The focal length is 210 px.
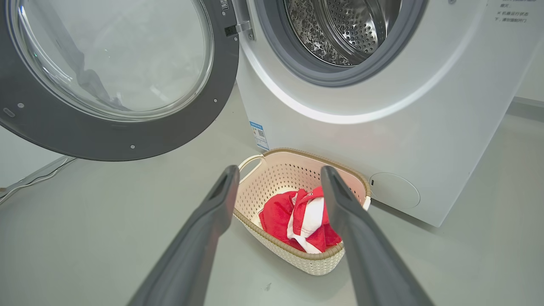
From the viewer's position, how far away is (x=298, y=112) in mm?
514

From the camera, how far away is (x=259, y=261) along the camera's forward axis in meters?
0.500

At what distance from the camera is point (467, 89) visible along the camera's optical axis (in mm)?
267

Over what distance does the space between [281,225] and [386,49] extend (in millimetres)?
386

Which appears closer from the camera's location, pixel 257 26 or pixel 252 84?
pixel 257 26

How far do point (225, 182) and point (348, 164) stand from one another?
1.497 ft

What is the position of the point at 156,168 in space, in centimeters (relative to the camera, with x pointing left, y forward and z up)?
(47.8, 87.5, -0.8)

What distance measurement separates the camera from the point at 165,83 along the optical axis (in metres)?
0.438

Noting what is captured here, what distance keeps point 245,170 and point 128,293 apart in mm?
439

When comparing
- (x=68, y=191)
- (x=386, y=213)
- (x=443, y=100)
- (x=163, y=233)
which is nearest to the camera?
(x=443, y=100)

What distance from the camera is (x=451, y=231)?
455 mm

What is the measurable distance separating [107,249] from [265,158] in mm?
543

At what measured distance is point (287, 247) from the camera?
37.6cm

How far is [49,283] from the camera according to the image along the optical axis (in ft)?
1.766

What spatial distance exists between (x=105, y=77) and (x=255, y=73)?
32.5 cm

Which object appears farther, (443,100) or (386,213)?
(386,213)

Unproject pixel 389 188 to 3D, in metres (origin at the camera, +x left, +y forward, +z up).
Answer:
(-0.272, 0.464, -0.049)

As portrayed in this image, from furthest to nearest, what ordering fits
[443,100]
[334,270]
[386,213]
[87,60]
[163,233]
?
[163,233], [386,213], [334,270], [87,60], [443,100]

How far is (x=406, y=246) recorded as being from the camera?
0.453m

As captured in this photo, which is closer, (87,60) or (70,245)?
(87,60)

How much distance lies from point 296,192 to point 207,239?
48.9 cm

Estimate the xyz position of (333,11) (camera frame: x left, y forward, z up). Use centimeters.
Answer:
(-20.4, 64.5, 49.1)

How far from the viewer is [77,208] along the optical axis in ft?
2.464
